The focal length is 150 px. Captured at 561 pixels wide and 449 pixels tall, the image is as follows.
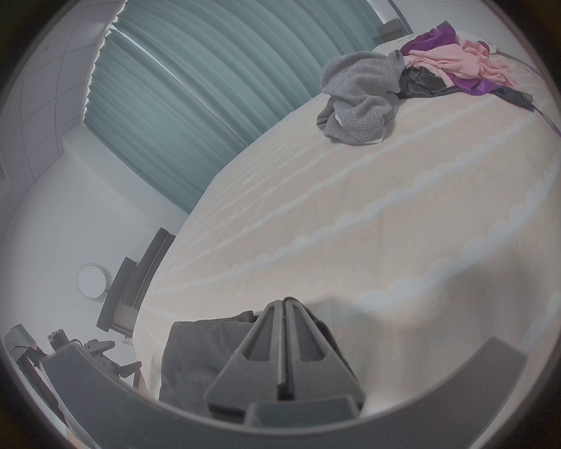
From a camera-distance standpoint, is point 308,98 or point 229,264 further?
point 308,98

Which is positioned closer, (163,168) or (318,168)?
(318,168)

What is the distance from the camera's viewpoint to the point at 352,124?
170 mm

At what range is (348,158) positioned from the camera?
0.193m

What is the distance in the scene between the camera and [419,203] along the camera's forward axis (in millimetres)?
98

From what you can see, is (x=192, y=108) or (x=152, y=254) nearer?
(x=192, y=108)

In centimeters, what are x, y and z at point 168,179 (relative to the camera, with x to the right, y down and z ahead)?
(-161.6, -65.3, 184.5)

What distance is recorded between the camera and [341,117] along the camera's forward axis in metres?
0.181

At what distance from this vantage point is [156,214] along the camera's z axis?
1881 mm

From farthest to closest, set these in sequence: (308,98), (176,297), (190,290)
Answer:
(308,98) > (176,297) > (190,290)

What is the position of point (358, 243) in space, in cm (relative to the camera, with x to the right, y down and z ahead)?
(6.6, 1.6, 12.0)

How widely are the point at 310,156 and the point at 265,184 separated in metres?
0.118

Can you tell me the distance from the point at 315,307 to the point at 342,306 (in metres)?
0.023

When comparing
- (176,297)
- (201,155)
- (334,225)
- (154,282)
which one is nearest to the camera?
(334,225)

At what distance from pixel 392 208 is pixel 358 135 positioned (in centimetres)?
12.8

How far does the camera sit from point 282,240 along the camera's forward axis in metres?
0.186

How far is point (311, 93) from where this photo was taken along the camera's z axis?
1025 mm

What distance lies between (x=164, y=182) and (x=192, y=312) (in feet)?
7.962

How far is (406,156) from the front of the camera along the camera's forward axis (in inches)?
5.05

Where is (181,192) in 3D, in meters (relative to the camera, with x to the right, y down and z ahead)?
(-1.496, -0.485, 2.037)

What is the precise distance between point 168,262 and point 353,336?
0.771 m

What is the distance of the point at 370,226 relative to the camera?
12.0 centimetres

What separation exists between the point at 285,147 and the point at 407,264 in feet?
1.380
